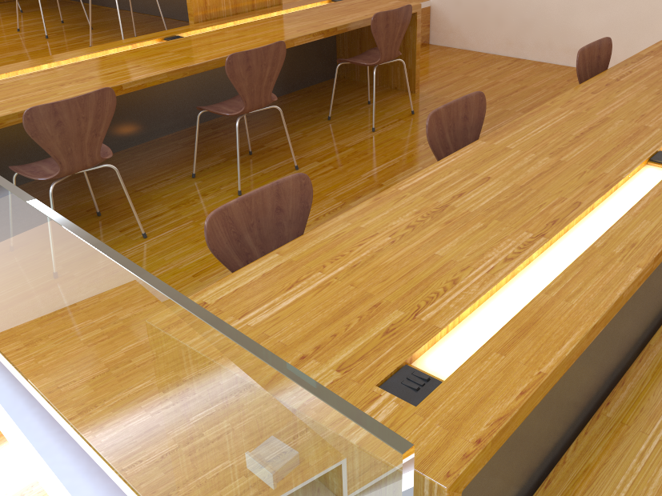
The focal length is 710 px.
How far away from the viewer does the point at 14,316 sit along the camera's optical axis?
216cm

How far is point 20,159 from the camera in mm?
3698

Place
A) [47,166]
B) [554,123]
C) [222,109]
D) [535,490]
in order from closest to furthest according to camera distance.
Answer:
[535,490]
[554,123]
[47,166]
[222,109]

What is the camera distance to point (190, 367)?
4.46 feet

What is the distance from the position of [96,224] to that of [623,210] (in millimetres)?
2331

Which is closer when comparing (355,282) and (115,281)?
(115,281)

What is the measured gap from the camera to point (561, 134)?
96.3 inches

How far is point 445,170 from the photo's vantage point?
7.22 ft

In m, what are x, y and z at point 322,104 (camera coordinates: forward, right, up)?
(4.78, -0.06, 0.97)

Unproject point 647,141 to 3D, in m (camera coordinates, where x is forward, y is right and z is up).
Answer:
(2.37, 1.08, 0.36)

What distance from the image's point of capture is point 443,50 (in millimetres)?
5980

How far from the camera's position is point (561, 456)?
1623mm

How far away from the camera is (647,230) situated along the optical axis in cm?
182

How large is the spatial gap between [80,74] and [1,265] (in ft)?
5.06

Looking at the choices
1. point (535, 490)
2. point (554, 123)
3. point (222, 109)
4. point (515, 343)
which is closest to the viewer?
point (515, 343)

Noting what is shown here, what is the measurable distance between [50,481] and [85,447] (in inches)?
15.4

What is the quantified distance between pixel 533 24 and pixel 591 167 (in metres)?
3.73

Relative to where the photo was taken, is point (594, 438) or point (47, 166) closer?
point (594, 438)

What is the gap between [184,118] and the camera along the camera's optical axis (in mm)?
4403

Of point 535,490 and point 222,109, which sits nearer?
point 535,490

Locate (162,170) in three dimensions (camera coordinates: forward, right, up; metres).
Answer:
(3.85, -0.91, 0.42)

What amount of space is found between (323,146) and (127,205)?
46.9 inches

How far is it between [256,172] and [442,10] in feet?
10.1
